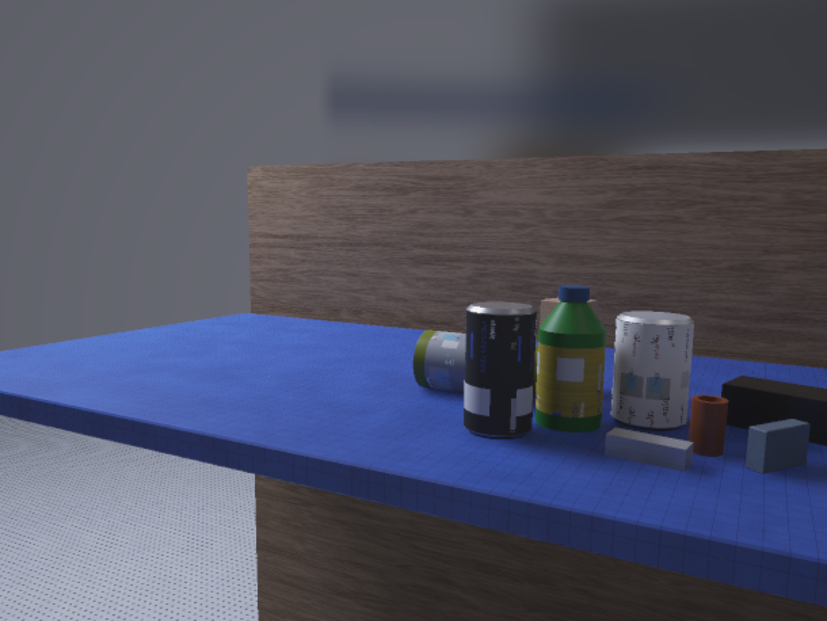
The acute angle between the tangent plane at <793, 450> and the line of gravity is 0°.
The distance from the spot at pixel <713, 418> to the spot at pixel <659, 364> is 8.0 cm.
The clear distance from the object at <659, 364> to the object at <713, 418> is 4.1 cm.
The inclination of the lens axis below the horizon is 7°.
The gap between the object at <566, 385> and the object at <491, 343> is 1.4 cm.
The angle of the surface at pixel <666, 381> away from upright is 0°.
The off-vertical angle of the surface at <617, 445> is 0°.
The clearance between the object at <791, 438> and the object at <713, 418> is 2.9 cm.
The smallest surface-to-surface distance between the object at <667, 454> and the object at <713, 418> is 2.7 cm.
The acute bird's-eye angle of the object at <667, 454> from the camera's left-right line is 37°.
